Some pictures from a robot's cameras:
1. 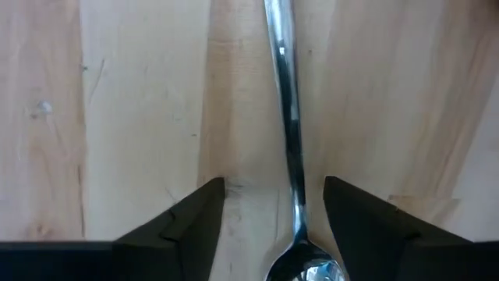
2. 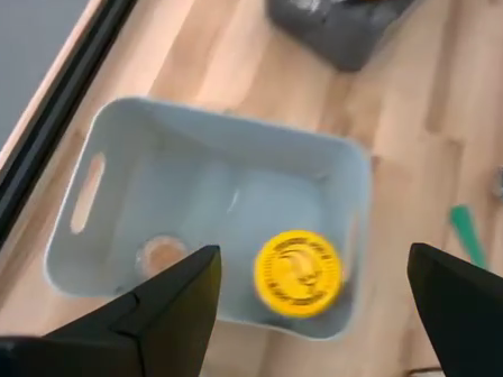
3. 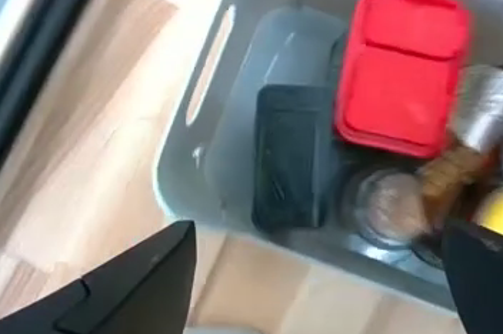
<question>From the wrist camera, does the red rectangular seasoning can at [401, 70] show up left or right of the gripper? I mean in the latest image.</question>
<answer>Right</answer>
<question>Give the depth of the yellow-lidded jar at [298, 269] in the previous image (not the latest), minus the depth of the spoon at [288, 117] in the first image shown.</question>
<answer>10 centimetres</answer>
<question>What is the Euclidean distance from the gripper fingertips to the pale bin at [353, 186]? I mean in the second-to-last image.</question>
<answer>17 centimetres</answer>
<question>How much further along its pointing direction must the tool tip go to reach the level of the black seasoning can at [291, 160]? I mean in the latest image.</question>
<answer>7 centimetres</answer>
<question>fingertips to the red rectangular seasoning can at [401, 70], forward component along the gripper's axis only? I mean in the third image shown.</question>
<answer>9 centimetres</answer>
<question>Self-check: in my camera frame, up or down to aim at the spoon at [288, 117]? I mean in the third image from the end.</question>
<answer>Up</answer>
